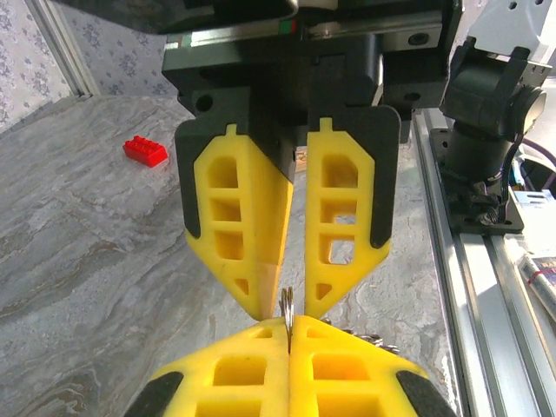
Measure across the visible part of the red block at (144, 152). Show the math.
Actual size ~ 3.5 cm
Endpoints: (140, 162), (150, 141)
Size in the image = sqrt((150 - 140)**2 + (162 - 141)**2) = 23 px
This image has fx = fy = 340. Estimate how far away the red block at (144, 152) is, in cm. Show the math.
Distance = focal length * actual size / size in the image = 340 * 3.5 / 23 = 51.7 cm
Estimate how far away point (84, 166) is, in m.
0.512
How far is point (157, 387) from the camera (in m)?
0.060
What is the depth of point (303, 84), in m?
0.111
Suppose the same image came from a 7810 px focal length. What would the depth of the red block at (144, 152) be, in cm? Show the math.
Distance = focal length * actual size / size in the image = 7810 * 3.5 / 23 = 1188.5 cm
